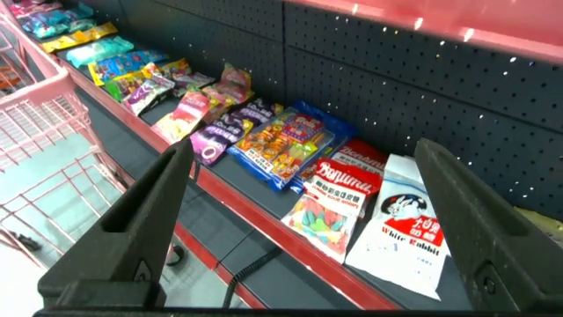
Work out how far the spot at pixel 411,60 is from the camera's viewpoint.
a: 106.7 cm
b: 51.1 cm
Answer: b
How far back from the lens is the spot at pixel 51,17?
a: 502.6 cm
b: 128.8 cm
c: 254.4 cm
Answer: b
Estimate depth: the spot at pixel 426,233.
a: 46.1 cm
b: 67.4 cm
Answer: a
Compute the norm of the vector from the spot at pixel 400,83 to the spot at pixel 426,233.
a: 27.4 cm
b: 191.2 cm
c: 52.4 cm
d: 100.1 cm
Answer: a
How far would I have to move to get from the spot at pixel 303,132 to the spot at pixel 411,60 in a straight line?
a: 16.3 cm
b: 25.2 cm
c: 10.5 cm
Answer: b
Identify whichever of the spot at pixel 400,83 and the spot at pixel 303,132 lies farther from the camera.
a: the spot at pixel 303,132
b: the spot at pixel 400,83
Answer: a
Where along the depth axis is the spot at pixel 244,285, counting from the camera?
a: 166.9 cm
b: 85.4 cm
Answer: b
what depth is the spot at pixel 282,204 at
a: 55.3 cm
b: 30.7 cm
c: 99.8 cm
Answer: a
